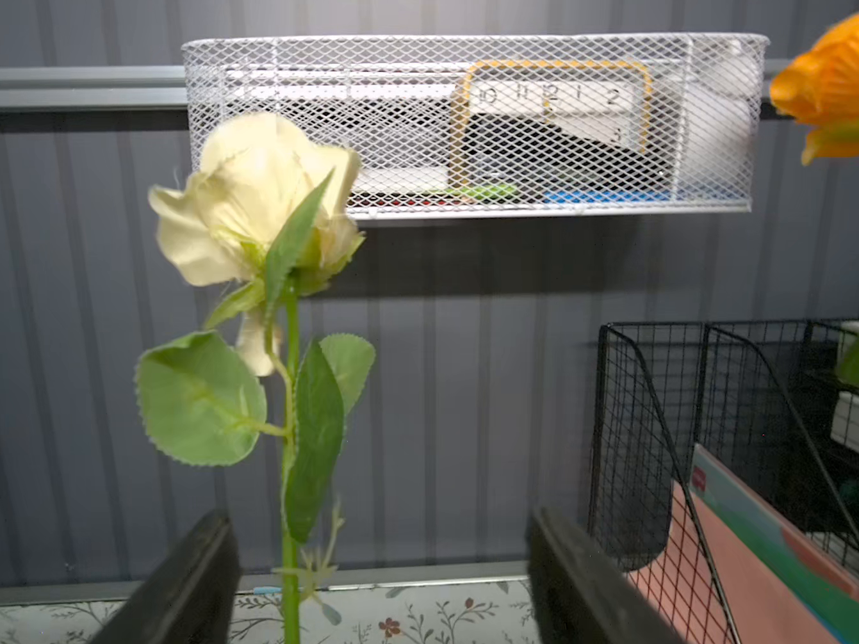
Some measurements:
> Quick one: down or up in the image to get the gripper lined up with the orange tulip at [836, 82]?
up
> in the image, relative to the white rose at [260, 164], is the orange tulip at [836, 82] left or right?
right
> If the goal is to widen the gap to the white rose at [260, 164], should the gripper travel up or down in the image?
down
> Looking at this image, if the gripper moves 0.08 meters forward, will the fingertips travel beyond the orange tulip at [836, 82]? Answer yes or no.
no
